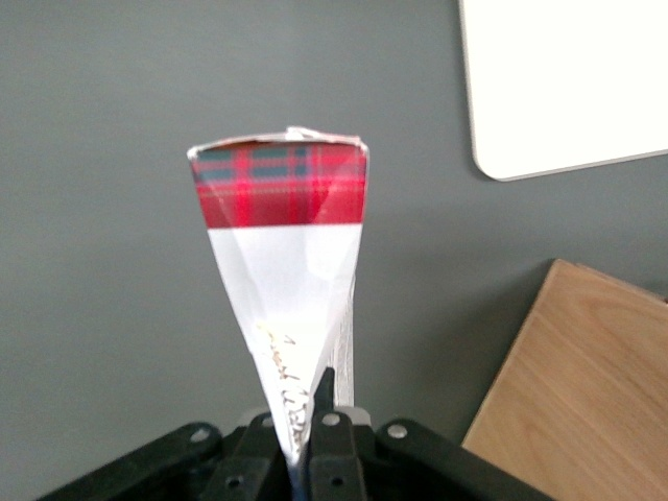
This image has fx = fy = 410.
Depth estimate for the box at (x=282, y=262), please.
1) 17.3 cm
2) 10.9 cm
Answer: 2)
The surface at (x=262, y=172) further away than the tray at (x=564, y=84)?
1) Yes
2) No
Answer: 2)
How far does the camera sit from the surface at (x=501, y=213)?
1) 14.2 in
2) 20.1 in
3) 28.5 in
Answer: 2)
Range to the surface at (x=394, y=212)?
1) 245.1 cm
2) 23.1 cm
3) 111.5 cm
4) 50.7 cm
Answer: 4)
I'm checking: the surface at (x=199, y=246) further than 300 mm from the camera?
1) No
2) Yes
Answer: 2)
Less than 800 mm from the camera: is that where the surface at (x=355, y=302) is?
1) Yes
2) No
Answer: 1)
